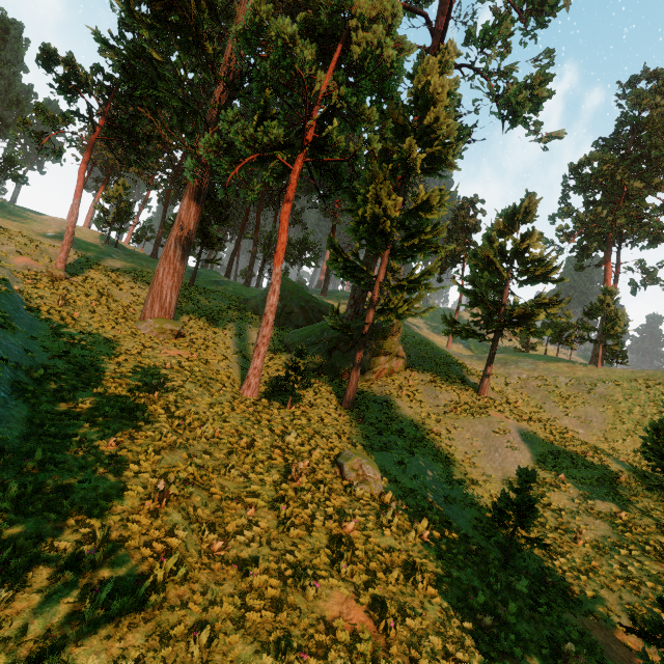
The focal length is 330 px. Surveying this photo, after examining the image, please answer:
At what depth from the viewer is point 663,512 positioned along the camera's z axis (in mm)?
15750

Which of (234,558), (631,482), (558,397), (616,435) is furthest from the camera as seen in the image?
(558,397)

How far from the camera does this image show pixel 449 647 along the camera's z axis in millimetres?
7441

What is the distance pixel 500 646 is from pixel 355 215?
19553mm

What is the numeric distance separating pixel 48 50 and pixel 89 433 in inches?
1123

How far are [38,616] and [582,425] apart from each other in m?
32.8

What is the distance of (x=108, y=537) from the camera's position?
698cm

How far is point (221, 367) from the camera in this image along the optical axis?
65.9ft

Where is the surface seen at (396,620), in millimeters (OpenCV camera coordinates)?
(1485, 6619, 7605)

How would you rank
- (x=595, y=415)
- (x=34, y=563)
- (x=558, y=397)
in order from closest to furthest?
1. (x=34, y=563)
2. (x=595, y=415)
3. (x=558, y=397)

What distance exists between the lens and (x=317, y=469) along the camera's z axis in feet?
42.4

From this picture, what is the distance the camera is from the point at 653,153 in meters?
41.8

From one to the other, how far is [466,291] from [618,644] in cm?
2134

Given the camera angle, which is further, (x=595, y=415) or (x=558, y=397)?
(x=558, y=397)

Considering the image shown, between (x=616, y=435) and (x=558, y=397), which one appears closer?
(x=616, y=435)

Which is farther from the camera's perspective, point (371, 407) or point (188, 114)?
point (188, 114)

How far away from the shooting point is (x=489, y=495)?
16.2 m

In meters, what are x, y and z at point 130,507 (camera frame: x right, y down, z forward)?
(-4.71, 4.11, 7.75)

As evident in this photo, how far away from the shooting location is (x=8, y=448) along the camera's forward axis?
806 centimetres

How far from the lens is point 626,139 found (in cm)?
4638

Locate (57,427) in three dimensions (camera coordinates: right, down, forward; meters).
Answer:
(-7.80, 2.73, 9.44)

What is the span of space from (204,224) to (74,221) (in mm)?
11452

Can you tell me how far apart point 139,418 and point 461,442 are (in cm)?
1698
